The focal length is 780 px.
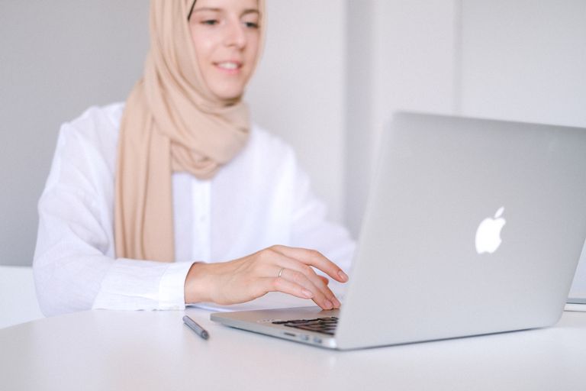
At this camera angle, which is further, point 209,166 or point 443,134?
point 209,166

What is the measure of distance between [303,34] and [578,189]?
2557 mm

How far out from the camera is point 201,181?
2295 millimetres

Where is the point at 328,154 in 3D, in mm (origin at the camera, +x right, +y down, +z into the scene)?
(155, -179, 3410)

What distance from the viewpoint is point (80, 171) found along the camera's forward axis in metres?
1.94

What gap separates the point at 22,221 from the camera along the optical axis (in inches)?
115

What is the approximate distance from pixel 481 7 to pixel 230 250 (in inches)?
73.1

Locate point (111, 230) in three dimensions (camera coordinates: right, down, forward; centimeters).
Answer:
(-48, 9, 205)

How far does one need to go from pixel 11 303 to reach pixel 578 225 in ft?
5.29

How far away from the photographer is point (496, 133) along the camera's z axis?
826 mm

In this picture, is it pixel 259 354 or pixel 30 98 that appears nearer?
pixel 259 354

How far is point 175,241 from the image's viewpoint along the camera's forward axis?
2.24m

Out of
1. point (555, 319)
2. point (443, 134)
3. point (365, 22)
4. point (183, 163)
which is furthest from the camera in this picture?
point (365, 22)

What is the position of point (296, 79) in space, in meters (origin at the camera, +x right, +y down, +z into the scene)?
(0.02, -0.51, 3.41)

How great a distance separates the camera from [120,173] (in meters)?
2.09

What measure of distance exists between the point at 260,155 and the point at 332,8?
1.18 metres

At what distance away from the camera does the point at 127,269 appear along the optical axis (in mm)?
1328

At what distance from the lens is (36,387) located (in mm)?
693

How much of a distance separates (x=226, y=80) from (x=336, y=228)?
0.53 meters

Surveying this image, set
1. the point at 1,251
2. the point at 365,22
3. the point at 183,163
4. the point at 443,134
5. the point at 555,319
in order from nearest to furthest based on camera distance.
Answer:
the point at 443,134 → the point at 555,319 → the point at 183,163 → the point at 1,251 → the point at 365,22

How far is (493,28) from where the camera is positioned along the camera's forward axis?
11.5 ft

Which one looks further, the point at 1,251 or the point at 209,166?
the point at 1,251

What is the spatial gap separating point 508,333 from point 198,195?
141cm
